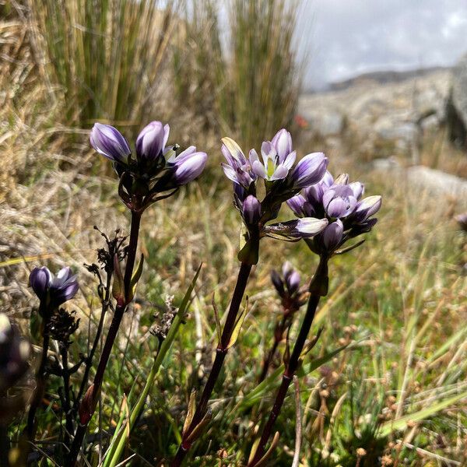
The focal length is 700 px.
### what depth is the flower bud at (x=297, y=228) at
1. 0.095 m
2. 0.056 m
3. 0.163 m
4. 0.279 m
4.

### Estimate depth: the flower stalk at (x=107, y=345).
1. 0.129 m
2. 0.284 m
2.

### camera to pixel (x=53, y=321) distance pls
1. 0.477 m
2. 0.767 m
3. 0.297 m
3.

### how far is it pixel (x=268, y=160) to the flower bud at (x=297, y=228)
1. 0.020 m
2. 0.034 m
2.

### The purple flower at (x=336, y=210) is how far from the camera?
1. 0.297 m
2. 1.180 m
3. 2.354 m
4. 0.592 m
1.

